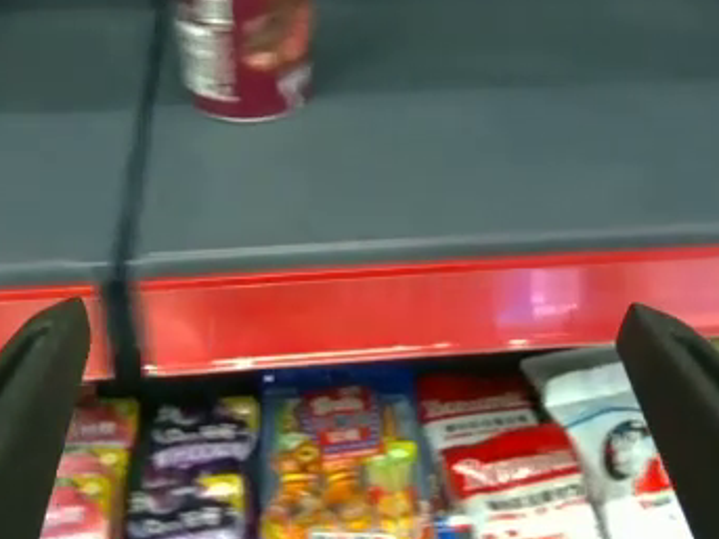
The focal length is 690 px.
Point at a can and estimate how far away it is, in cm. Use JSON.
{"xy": [240, 5], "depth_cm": 32.4}
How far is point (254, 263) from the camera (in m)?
0.279
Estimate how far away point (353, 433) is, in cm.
68.0
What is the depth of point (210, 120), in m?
0.364
